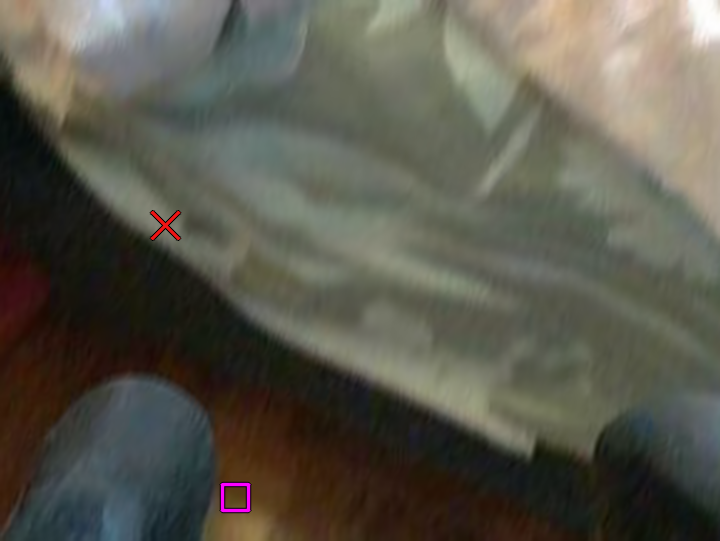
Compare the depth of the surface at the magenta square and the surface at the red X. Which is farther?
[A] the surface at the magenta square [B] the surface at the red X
[A]
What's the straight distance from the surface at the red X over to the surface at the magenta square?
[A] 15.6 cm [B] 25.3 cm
[B]
